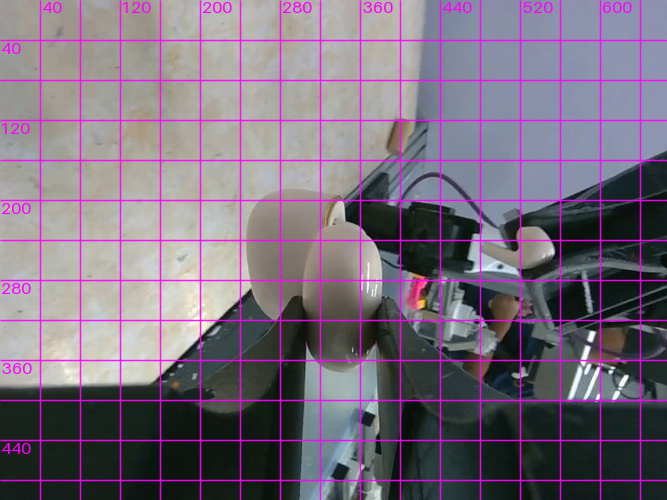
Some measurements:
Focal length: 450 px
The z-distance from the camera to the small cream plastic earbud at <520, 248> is 19 centimeters.
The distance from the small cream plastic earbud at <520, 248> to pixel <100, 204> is 22 centimeters.
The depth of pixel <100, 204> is 25 centimeters.
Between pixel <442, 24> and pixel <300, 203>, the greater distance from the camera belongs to pixel <442, 24>.
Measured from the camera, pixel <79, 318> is 26 centimeters away.
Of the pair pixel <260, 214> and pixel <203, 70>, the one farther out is pixel <203, 70>.
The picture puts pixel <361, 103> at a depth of 54 centimeters.
